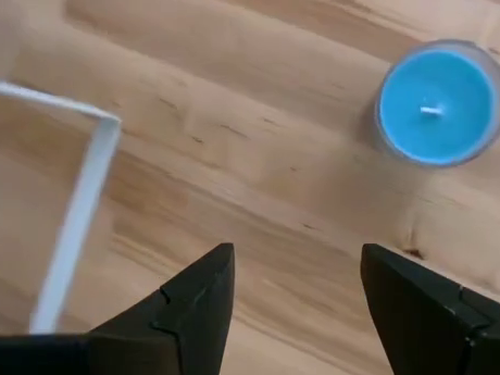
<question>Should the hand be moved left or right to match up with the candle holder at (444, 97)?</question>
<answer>Right.</answer>
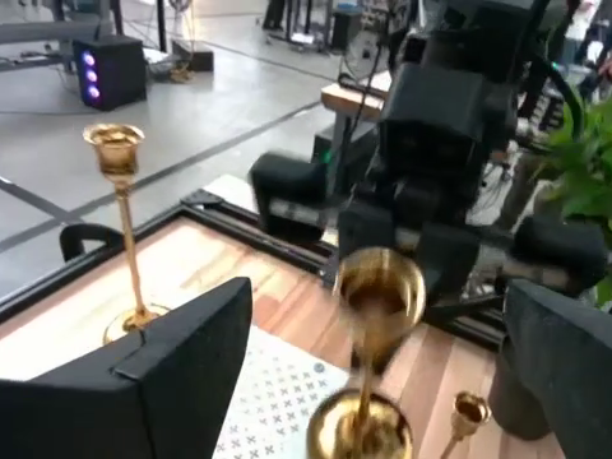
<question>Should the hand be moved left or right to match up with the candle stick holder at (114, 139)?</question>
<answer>Left.</answer>
